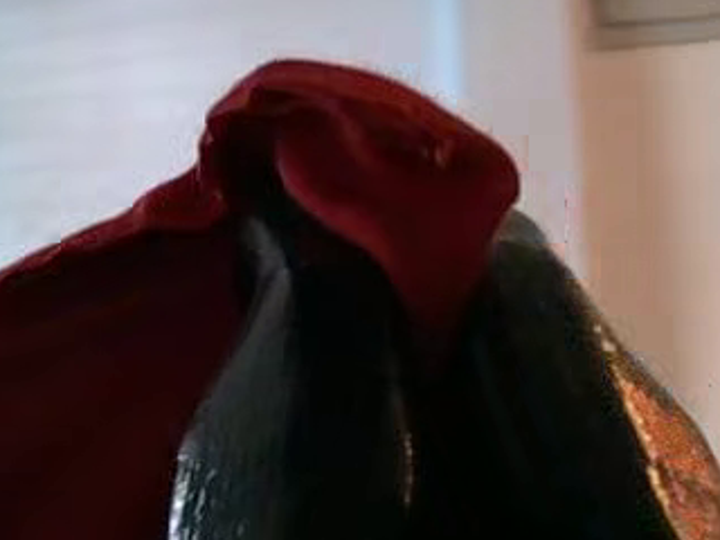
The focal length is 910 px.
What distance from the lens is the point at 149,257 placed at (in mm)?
101

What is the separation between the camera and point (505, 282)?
6.6 cm

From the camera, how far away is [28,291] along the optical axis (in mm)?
103

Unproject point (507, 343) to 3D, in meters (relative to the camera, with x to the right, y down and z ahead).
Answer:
(0.010, 0.005, 0.063)

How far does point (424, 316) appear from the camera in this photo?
0.067 m

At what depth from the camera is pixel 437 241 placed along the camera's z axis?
0.228 ft

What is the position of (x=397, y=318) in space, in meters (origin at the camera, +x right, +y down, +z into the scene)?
(0.002, 0.003, 0.065)

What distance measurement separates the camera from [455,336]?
0.067m

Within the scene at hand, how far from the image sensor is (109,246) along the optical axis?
0.335 feet

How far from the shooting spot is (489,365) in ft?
0.206

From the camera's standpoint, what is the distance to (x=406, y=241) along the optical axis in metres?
0.069

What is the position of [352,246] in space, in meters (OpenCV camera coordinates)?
(-0.001, -0.002, 0.068)
